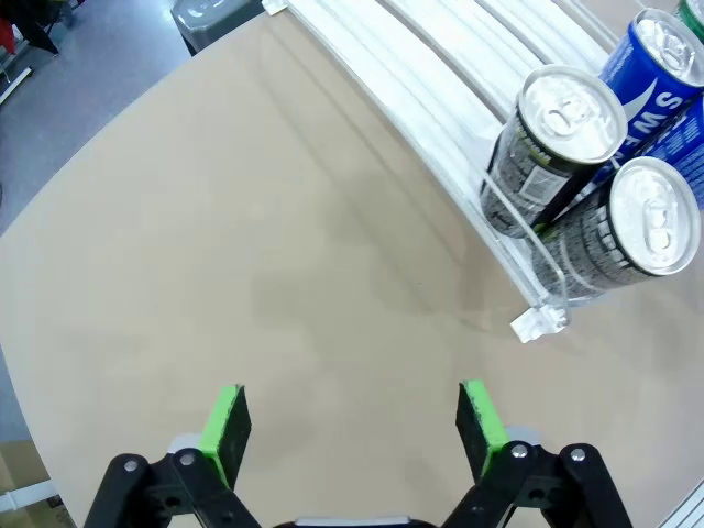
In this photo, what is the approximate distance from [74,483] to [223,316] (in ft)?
0.780

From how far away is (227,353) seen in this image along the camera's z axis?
26.9 centimetres

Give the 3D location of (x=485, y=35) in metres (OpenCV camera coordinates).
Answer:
(0.114, -0.199, 0.287)

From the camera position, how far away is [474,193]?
262mm

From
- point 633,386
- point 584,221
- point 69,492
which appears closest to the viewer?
point 584,221

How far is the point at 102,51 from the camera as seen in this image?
4.980ft

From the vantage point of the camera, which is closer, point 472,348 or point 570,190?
point 570,190

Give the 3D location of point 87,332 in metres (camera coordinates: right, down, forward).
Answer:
(-0.230, 0.057, 0.287)

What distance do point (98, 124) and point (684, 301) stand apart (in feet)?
6.334

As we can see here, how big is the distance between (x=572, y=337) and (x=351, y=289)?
15.9 cm

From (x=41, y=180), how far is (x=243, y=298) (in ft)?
5.982

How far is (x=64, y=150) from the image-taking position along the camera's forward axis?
1.414 m

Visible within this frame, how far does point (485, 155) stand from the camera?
0.267 metres

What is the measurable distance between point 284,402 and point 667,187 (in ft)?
0.846

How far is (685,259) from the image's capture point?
128mm

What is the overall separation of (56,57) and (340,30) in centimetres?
234.7

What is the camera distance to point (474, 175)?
26.4 cm

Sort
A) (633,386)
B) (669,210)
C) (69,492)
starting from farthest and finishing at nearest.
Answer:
(69,492) > (633,386) > (669,210)

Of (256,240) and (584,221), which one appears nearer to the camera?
(584,221)

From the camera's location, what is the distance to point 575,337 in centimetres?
24.3

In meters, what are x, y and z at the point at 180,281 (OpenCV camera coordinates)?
(-0.131, 0.011, 0.283)

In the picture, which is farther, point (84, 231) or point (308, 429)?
point (84, 231)

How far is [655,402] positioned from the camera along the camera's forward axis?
0.739 ft
